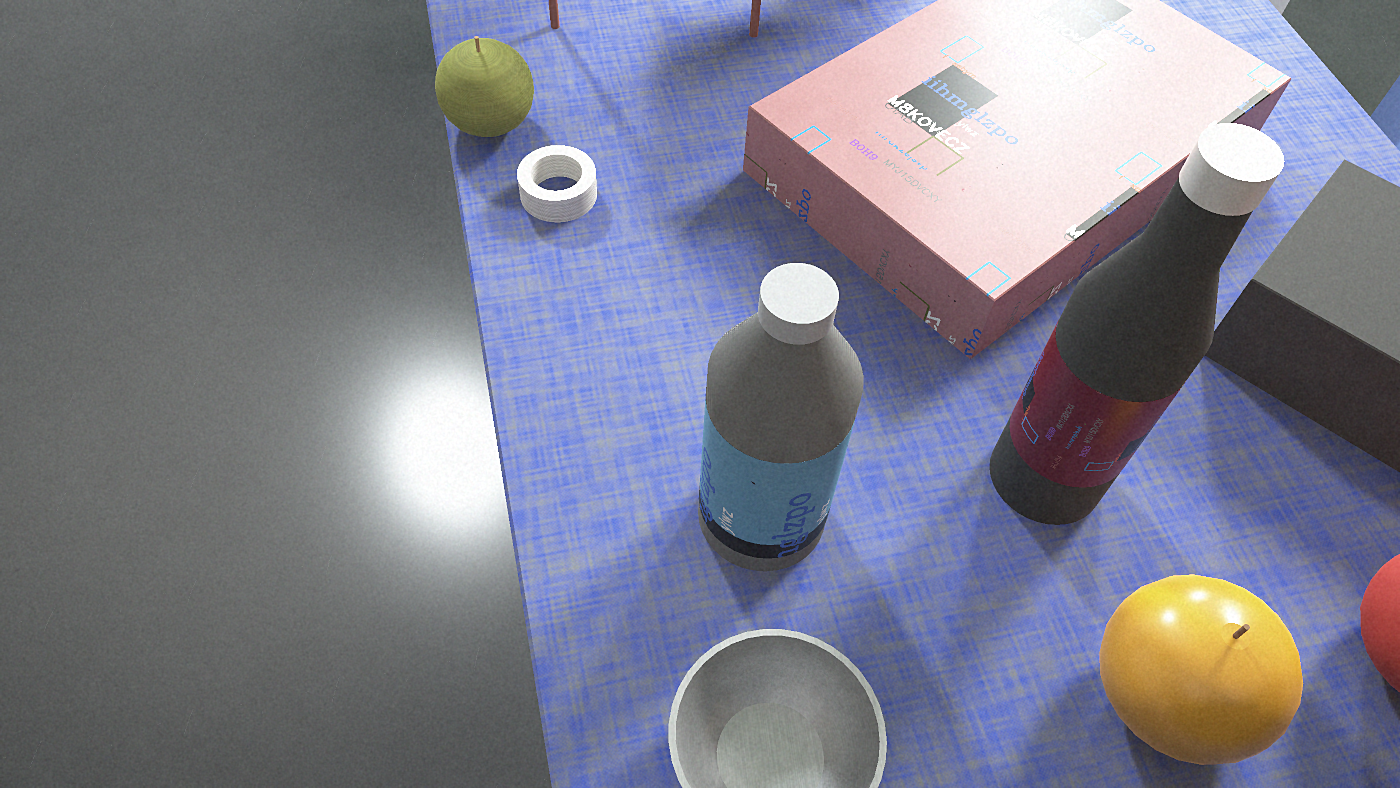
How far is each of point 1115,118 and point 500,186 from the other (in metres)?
0.39

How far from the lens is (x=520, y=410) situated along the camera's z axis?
582 millimetres

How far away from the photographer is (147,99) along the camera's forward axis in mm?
1817

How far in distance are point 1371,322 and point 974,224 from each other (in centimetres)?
20.8

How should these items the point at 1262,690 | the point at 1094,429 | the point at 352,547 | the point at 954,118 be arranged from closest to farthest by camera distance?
the point at 1262,690, the point at 1094,429, the point at 954,118, the point at 352,547

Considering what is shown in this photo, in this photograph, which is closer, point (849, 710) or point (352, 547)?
point (849, 710)

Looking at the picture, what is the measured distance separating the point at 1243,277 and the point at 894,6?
0.32 m

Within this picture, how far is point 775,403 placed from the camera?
0.42 meters

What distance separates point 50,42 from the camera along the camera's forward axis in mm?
1892

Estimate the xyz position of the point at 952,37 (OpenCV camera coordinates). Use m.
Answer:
(0.165, -0.232, 0.691)

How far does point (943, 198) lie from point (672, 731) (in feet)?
1.11

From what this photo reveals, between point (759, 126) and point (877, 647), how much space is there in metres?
0.32

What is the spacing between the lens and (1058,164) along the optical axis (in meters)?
0.63

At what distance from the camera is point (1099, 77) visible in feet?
2.21

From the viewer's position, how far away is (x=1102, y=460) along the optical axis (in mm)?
498

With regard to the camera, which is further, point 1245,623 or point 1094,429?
point 1094,429

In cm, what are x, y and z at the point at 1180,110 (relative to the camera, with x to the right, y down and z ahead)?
(29.8, -17.6, 65.8)

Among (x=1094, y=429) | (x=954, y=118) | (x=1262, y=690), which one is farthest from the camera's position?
(x=954, y=118)

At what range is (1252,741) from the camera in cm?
43.8

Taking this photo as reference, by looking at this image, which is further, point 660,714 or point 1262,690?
point 660,714

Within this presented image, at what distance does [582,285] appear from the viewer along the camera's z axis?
24.92 inches

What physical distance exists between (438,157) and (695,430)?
1.32m

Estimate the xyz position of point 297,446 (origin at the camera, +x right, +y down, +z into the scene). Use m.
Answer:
(-0.547, 0.071, 1.440)
